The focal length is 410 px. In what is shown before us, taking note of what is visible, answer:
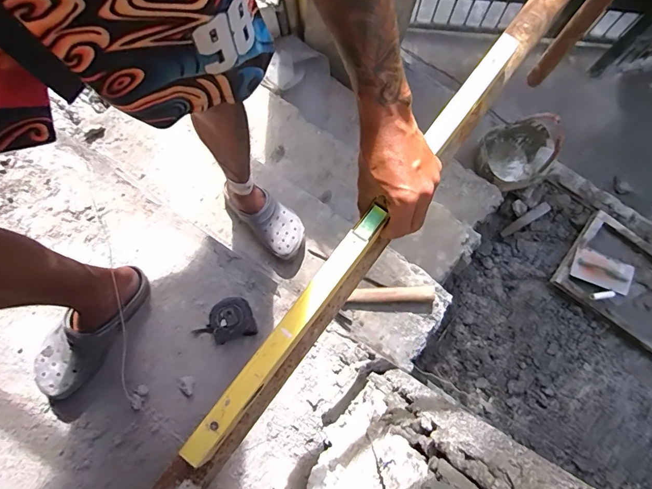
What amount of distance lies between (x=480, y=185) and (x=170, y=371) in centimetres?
133.9

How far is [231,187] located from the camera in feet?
3.35

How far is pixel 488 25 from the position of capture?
2070mm

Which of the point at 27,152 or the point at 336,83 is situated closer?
the point at 27,152

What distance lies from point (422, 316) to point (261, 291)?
46.2 cm

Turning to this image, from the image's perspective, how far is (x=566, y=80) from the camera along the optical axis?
207.7cm

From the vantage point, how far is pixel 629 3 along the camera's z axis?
1820mm

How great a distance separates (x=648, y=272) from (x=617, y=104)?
0.86 meters

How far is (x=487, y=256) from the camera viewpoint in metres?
1.80

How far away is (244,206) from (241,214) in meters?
0.05

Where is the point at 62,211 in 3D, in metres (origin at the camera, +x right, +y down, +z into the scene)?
(-0.562, -0.070, 0.899)

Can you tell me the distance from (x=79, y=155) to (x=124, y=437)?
1.999 ft

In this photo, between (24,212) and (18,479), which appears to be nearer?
(18,479)

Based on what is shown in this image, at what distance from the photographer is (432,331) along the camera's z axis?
1086 millimetres

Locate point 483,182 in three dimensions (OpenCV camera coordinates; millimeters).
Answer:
(650, -253, 1652)

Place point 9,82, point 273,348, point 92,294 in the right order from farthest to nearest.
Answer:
point 92,294
point 9,82
point 273,348

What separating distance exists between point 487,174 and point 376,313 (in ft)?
3.08

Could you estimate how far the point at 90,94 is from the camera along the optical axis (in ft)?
4.24

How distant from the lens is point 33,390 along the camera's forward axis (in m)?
0.82

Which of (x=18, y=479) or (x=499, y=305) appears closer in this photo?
(x=18, y=479)

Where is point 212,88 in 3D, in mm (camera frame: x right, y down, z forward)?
(-166, -230, 615)

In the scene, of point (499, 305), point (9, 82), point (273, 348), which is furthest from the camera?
point (499, 305)

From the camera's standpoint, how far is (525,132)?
172.8 cm
